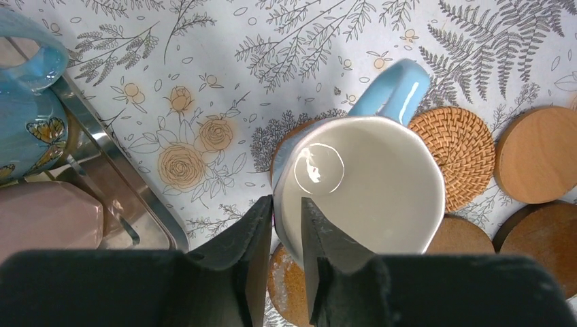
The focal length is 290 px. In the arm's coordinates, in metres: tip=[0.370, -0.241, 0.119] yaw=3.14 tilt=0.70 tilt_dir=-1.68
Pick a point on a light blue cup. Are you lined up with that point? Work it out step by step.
Light blue cup: pixel (397, 208)
Spot straight below the gripper: (285, 203)
Error right in the image ≈ 0.064 m
Error up in the image ≈ -0.007 m
Image right, in the arm's axes = (cos(yaw), sin(yaw)) = (cos(3.14), sin(3.14)) = (-1.000, 0.002)
Image up, in the arm's axes = (-sin(yaw), cos(yaw)) = (-0.002, -1.000)
Move = error right * image right + error up * image up = 0.064 * (-1.000, 0.002) + (-0.007) * (-0.002, -1.000) = (-0.064, 0.007) m
New position = tip + move = (0.370, -0.241) + (-0.064, 0.007) = (0.306, -0.234) m
Distance to move = sqrt((-0.064)^2 + 0.007^2) = 0.064 m
Lined up (within 0.02 m)? 0.064 >= 0.02, so no
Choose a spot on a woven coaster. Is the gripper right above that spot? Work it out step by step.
Woven coaster: pixel (453, 132)
Spot straight below the gripper: (285, 203)
Error right in the image ≈ 0.154 m
Error up in the image ≈ 0.029 m
Image right, in the arm's axes = (cos(yaw), sin(yaw)) = (cos(3.14), sin(3.14)) = (-1.000, 0.002)
Image up, in the arm's axes = (-sin(yaw), cos(yaw)) = (-0.002, -1.000)
Move = error right * image right + error up * image up = 0.154 * (-1.000, 0.002) + 0.029 * (-0.002, -1.000) = (-0.154, -0.029) m
New position = tip + move = (0.370, -0.241) + (-0.154, -0.029) = (0.216, -0.270) m
Distance to move = sqrt((-0.154)^2 + (-0.029)^2) = 0.157 m
Lined up (within 0.02 m)? 0.157 >= 0.02, so no
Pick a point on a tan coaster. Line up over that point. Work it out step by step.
Tan coaster: pixel (535, 167)
Spot straight below the gripper: (285, 203)
Error right in the image ≈ 0.235 m
Error up in the image ≈ -0.002 m
Image right, in the arm's axes = (cos(yaw), sin(yaw)) = (cos(3.14), sin(3.14)) = (-1.000, 0.002)
Image up, in the arm's axes = (-sin(yaw), cos(yaw)) = (-0.002, -1.000)
Move = error right * image right + error up * image up = 0.235 * (-1.000, 0.002) + (-0.002) * (-0.002, -1.000) = (-0.235, 0.002) m
New position = tip + move = (0.370, -0.241) + (-0.235, 0.002) = (0.135, -0.239) m
Distance to move = sqrt((-0.235)^2 + 0.002^2) = 0.235 m
Lined up to begin with (within 0.02 m)? 0.235 >= 0.02, so no
